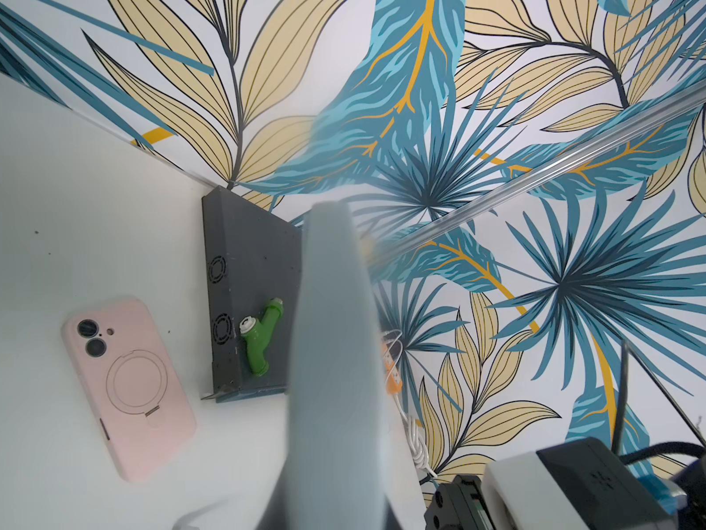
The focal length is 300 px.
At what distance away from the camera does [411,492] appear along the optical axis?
67.5 cm

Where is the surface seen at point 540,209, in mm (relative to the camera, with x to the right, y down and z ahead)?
(467, -132, 795)

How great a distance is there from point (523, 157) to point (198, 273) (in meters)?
0.752

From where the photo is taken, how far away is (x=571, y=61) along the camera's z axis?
1.779 feet

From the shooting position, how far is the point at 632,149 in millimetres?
733

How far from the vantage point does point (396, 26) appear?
394mm

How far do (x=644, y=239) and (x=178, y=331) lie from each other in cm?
90.1

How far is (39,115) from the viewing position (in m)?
0.289

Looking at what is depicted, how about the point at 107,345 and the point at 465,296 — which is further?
the point at 465,296

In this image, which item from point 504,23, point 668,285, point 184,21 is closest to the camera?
point 184,21

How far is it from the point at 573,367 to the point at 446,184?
467 mm

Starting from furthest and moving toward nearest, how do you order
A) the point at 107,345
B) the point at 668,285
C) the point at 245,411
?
1. the point at 668,285
2. the point at 245,411
3. the point at 107,345

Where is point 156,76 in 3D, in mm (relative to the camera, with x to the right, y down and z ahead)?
(-241, -216, 340)

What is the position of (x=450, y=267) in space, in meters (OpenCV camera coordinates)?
(0.269, 0.008, 0.864)

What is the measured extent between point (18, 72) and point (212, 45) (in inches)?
8.23

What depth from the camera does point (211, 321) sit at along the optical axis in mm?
379

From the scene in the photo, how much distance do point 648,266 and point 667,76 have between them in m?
0.356

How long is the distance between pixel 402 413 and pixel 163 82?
2.661 ft

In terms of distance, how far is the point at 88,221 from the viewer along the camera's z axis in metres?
0.293

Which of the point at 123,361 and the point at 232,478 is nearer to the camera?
the point at 123,361

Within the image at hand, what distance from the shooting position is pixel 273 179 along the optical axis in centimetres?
54.8

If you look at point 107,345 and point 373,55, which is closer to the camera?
point 107,345

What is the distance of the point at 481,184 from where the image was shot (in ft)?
2.606
